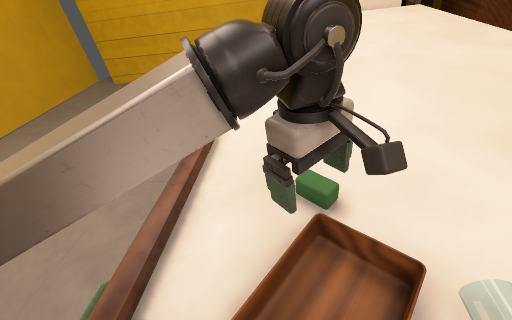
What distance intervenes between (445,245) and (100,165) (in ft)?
1.445

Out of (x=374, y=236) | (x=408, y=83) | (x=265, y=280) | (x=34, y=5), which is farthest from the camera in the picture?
(x=34, y=5)

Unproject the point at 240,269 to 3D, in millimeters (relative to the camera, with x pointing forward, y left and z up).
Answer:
(358, 23, -160)

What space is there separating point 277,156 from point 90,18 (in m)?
5.243

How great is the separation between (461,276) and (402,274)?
8.0 cm

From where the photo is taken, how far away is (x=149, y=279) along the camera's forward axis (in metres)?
0.361

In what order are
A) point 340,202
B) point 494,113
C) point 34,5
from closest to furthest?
1. point 340,202
2. point 494,113
3. point 34,5

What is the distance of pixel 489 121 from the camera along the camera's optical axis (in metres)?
0.572

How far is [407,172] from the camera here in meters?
0.473

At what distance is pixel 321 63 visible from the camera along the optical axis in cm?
20.5

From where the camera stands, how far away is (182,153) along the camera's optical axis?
0.219 meters

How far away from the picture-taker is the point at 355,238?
1.084ft

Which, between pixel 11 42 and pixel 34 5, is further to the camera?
pixel 34 5

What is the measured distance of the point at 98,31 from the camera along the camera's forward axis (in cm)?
418.2

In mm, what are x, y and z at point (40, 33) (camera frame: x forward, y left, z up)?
(3928, 3451, 2026)

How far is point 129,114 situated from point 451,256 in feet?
1.402

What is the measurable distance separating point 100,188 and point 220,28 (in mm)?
170

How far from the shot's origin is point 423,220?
0.386m

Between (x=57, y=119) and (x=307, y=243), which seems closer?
(x=307, y=243)

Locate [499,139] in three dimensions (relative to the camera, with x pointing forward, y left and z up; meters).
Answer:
(0.517, -0.513, 0.043)

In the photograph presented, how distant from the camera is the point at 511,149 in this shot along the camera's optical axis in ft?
1.602

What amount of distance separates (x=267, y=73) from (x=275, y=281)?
0.834ft

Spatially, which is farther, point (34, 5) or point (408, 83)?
point (34, 5)
